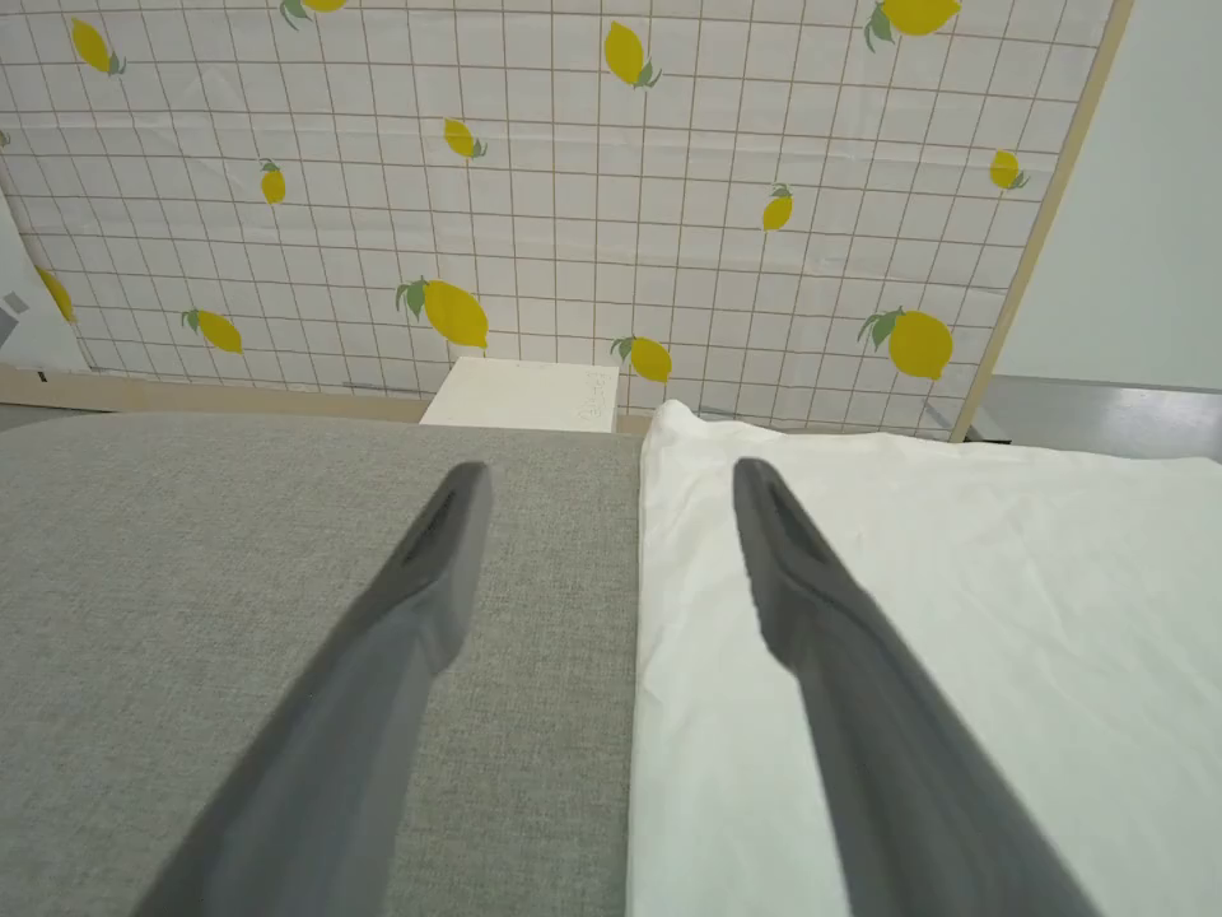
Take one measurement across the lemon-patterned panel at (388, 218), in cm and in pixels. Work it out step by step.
Real size ≈ 127.8 cm
Endpoints: (17, 218), (1036, 218)
Size in pixels = 1036 - 17 = 1019 px
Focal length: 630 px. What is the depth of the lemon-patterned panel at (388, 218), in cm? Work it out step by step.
Depth = focal length · real size / size in pixels = 630 · 127.8 / 1019 = 79.0 cm
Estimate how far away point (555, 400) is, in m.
0.79
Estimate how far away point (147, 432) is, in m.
0.34
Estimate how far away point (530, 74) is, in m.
0.66
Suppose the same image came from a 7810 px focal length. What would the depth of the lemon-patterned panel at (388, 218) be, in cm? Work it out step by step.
Depth = focal length · real size / size in pixels = 7810 · 127.8 / 1019 = 979.5 cm
